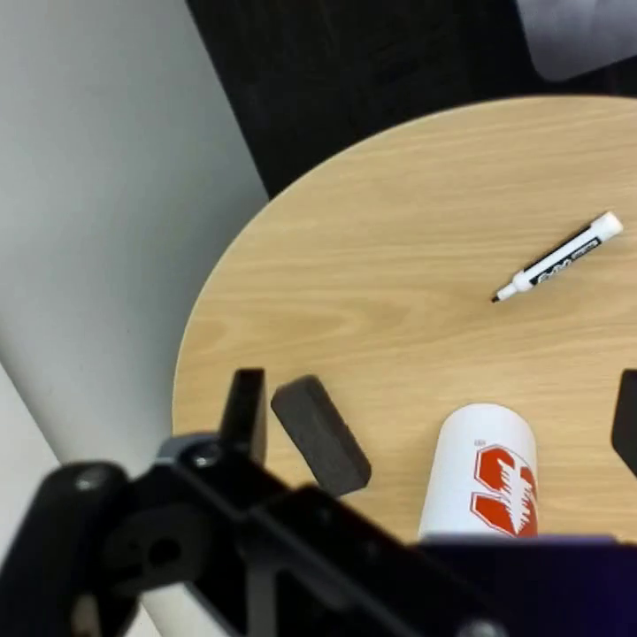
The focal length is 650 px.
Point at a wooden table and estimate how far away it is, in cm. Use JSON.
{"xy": [365, 239], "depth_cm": 57.8}
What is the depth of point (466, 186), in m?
0.538
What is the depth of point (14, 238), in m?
0.690
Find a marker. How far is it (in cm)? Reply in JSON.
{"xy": [560, 257], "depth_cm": 52.3}
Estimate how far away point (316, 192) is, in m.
0.573
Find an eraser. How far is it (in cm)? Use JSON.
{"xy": [322, 435], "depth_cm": 65.2}
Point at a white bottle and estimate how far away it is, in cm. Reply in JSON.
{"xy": [479, 479], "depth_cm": 50.9}
